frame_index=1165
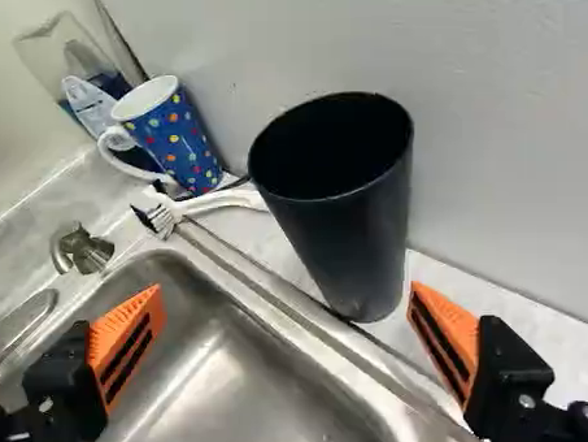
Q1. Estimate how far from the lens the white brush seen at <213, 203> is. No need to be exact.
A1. Around 39 cm

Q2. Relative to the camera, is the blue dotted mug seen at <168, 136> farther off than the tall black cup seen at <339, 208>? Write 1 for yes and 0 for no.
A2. 1

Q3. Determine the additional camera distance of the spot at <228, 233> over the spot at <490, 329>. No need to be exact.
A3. Around 26 cm

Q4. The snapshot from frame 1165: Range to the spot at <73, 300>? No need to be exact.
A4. Around 38 cm

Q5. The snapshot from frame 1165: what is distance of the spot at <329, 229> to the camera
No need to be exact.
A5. Around 16 cm

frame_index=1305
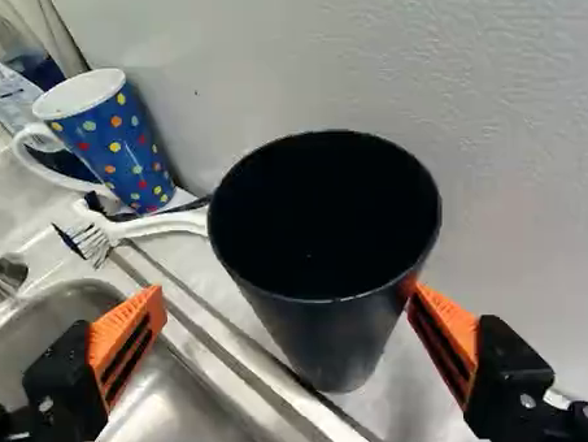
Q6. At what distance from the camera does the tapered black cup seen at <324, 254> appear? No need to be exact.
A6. Around 19 cm

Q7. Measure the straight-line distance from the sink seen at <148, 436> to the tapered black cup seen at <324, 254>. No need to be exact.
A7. Around 39 cm

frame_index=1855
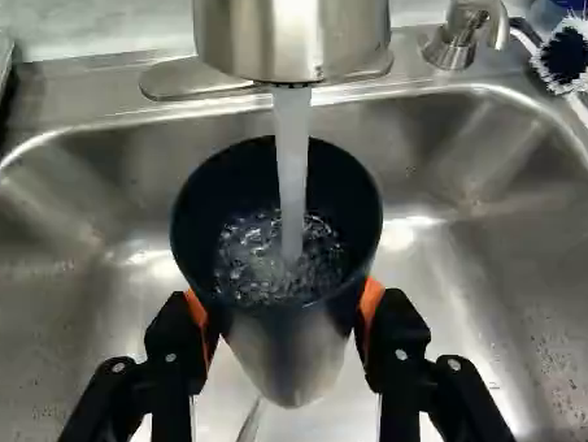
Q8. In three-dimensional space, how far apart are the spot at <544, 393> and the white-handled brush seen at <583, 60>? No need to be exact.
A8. Around 34 cm

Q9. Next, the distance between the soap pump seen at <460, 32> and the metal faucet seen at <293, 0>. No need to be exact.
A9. Around 32 cm

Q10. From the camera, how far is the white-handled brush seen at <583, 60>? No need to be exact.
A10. Around 28 cm

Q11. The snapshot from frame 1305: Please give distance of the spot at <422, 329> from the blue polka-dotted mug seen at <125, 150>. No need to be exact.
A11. Around 30 cm

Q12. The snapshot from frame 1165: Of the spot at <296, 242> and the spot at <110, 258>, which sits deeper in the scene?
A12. The spot at <110, 258>

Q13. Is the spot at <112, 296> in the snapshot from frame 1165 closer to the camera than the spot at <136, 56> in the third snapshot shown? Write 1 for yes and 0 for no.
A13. 0

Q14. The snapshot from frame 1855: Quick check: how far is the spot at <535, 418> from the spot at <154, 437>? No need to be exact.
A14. Around 42 cm

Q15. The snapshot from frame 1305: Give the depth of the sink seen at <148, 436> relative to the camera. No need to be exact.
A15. Around 39 cm

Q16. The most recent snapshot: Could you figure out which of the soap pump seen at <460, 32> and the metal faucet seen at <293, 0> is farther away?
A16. The soap pump

